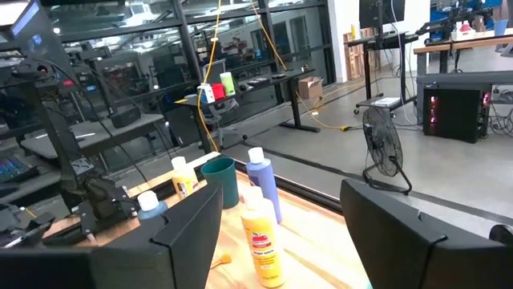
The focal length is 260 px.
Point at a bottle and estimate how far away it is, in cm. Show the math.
Location: (257, 216)
Edges: (248, 240), (275, 234)
Size in the image = sqrt((275 - 248)**2 + (240 - 234)**2) = 28 px
Real size ~ 4.0 cm
Distance = focal length * real size / size in the image = 260 * 4.0 / 28 = 37.1 cm
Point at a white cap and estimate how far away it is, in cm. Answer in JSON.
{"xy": [147, 199], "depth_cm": 42.0}
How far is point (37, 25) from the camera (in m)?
0.990
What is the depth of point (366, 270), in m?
0.087
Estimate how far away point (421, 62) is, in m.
2.781
